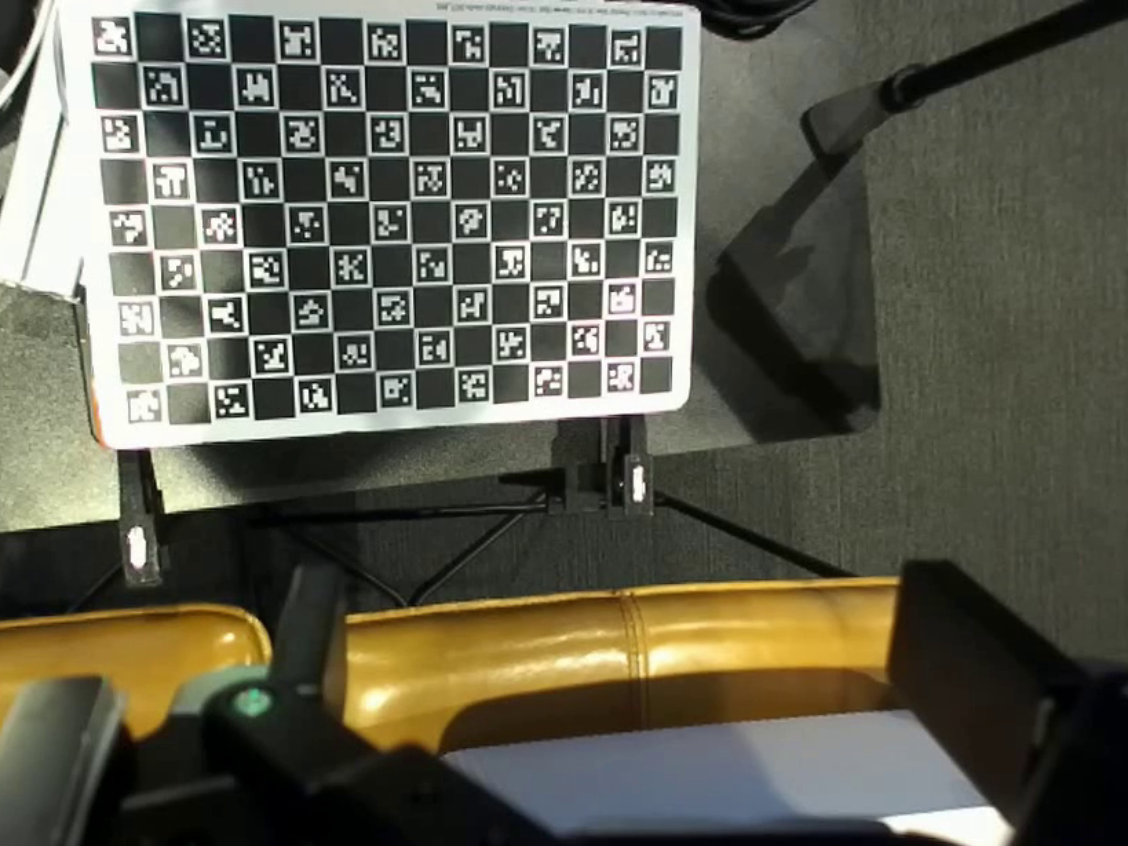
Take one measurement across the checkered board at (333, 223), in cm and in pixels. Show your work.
Physical size ≈ 29.9 cm
Edges: (81, 223), (693, 223)
Apparent size = 693 - 81 = 612 px
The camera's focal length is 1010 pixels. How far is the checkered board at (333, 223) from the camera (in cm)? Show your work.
Depth = focal length × physical size / apparent size = 1010 × 29.9 / 612 = 49.3 cm
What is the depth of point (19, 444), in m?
0.52
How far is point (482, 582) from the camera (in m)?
1.38
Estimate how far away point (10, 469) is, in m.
0.52
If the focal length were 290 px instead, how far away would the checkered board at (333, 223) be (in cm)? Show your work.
Depth = focal length × physical size / apparent size = 290 × 29.9 / 612 = 14.2 cm
